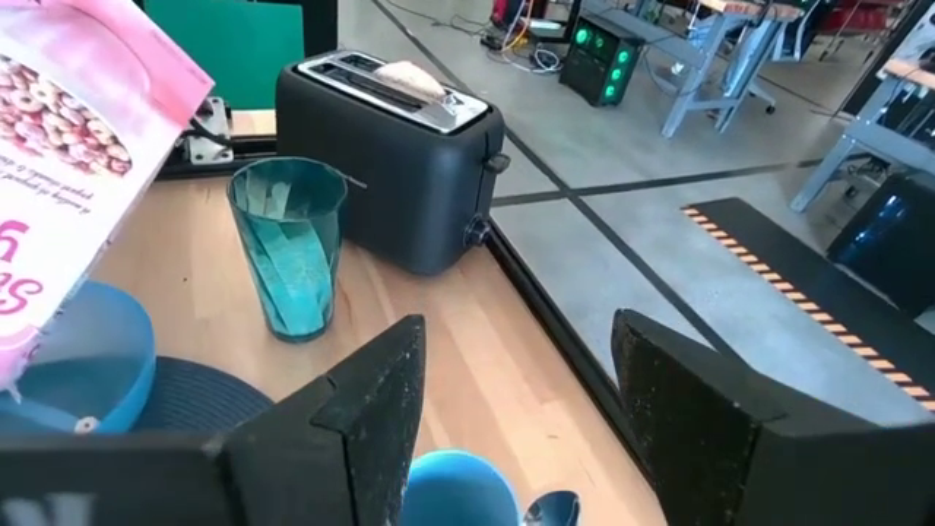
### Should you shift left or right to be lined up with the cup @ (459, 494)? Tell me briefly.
From what I can see, left.

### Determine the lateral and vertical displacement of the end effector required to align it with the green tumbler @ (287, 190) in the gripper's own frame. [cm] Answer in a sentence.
To center the green tumbler @ (287, 190) on the tool axis, the gripper moves 16.6 cm to the left and 3.3 cm down.

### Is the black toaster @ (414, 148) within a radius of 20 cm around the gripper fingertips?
No

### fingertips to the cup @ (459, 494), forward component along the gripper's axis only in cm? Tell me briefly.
13.4 cm ahead.

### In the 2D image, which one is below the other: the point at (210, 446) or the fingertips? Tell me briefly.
The point at (210, 446) appears below the fingertips in the 2D image.

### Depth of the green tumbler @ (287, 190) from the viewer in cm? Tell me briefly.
Roughly 41.0 cm from the viewpoint.

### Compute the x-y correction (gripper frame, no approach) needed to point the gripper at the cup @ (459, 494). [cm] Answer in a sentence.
Aligning the claw with the cup @ (459, 494) in the gripper's own frame takes 1.5 cm to the left and 19.1 cm down.

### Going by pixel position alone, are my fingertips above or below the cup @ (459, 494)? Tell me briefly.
In the 2D image, the fingertips are above the cup @ (459, 494).

